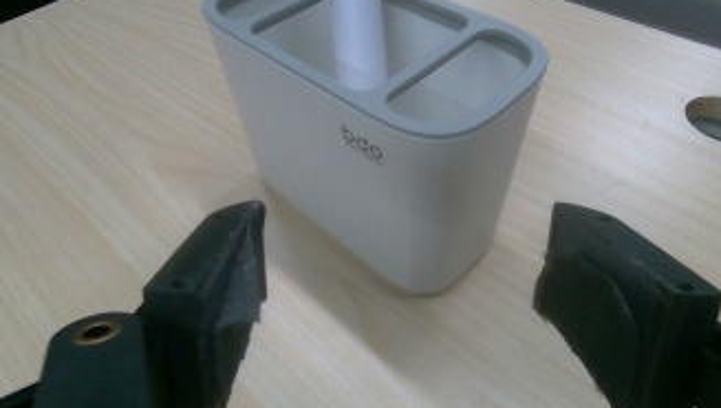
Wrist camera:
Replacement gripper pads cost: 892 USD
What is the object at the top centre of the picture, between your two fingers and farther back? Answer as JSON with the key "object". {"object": "white divided holder with a grey rim"}
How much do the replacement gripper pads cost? The replacement gripper pads cost 892 USD.
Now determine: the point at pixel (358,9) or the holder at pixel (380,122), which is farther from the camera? The point at pixel (358,9).
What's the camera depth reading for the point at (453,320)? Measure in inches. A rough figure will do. 9 inches.
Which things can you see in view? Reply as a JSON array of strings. ["white holder with grey rim", "white rod-like object", "light wood-grain tabletop", "round hole in the tabletop", "dark gripper fingers"]
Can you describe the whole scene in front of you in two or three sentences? A white plastic holder with a grey divided rim stands on a light wood-grain surface, with a white rod-like object upright in its middle compartment. My two dark gripper fingers reach in from the lower left and lower right, open and not holding anything. There is also a round hole in the surface near the right edge.
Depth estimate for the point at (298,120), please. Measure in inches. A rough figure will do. 8 inches.
